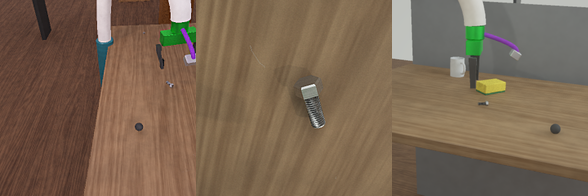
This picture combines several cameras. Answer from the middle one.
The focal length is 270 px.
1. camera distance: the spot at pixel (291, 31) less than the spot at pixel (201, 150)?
yes
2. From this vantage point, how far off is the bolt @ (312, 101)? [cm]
17.1
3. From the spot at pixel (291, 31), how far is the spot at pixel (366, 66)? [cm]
5.4
